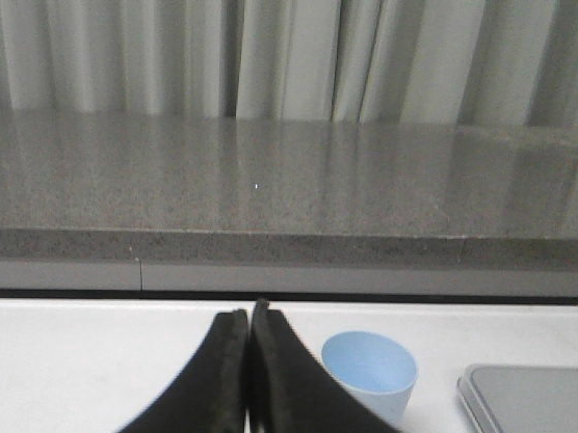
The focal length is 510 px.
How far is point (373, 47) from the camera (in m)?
1.103
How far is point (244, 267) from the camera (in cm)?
60.3
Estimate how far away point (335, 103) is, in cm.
115.3
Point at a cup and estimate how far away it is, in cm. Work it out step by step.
Location: (370, 366)
Edges: (331, 336), (409, 395)
Apparent span = sqrt((409 - 331)^2 + (395 - 336)^2) = 98 px
Real span ≈ 7.7 cm
Distance = focal length * real span / apparent span = 510 * 7.7 / 98 = 40.1 cm
